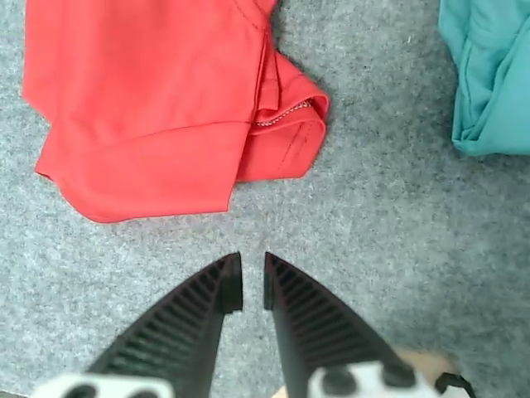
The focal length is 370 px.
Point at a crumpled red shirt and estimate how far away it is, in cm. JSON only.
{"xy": [158, 109], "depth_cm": 23.0}
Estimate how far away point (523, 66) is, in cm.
19.5
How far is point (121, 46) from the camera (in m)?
0.207
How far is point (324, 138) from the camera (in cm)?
23.5
